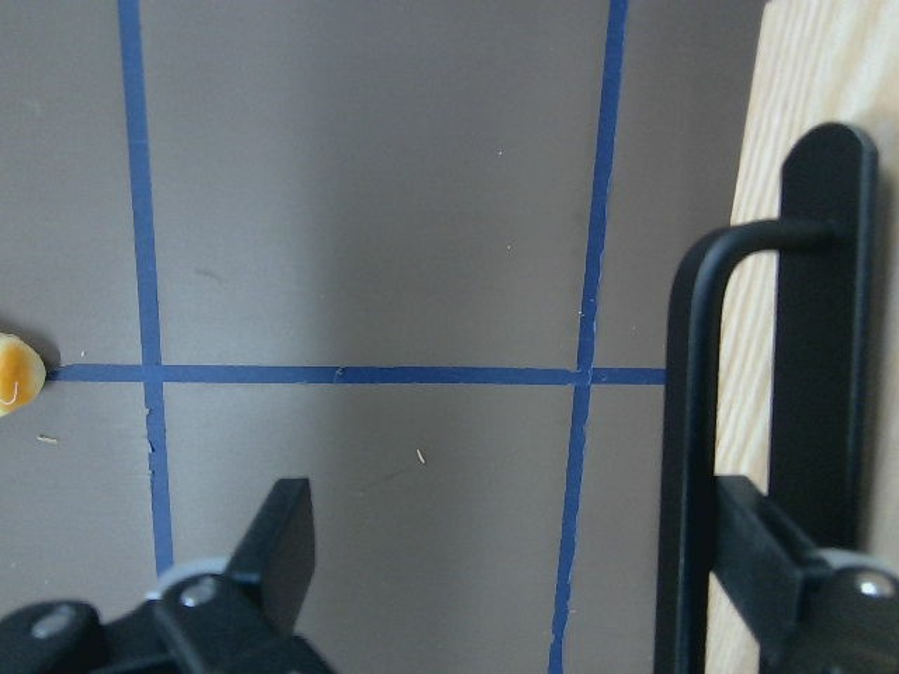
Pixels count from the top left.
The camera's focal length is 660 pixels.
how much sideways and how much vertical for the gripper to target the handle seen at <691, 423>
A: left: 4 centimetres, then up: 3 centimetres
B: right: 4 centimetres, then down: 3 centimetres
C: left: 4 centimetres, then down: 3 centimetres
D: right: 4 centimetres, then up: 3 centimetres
D
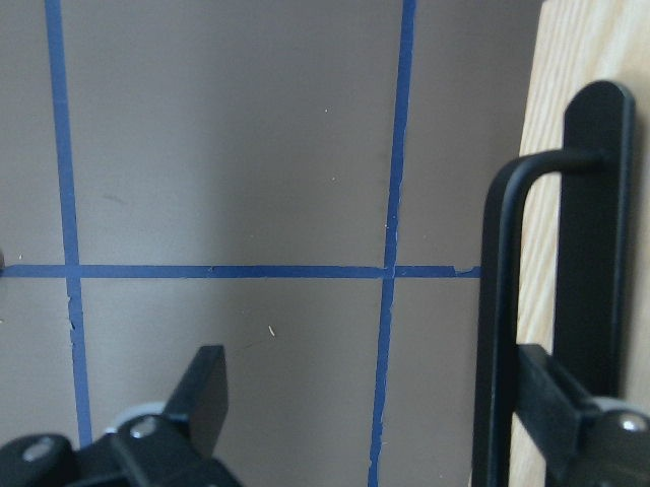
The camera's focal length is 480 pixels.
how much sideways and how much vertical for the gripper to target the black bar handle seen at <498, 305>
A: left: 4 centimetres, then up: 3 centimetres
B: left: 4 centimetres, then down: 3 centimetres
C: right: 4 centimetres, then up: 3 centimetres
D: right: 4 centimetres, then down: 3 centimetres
C
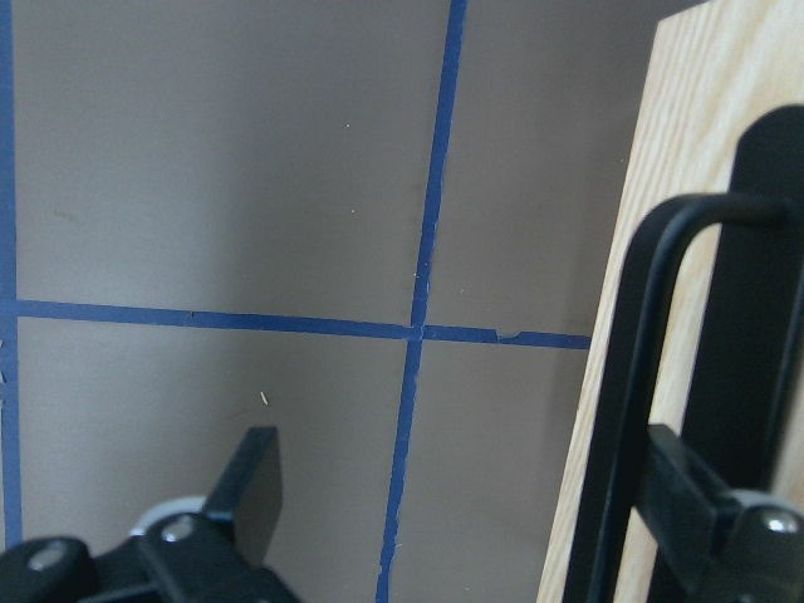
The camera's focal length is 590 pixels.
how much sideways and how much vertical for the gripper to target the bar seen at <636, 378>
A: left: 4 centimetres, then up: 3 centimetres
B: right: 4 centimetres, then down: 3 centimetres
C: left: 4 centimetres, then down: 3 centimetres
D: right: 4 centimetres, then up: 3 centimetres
D
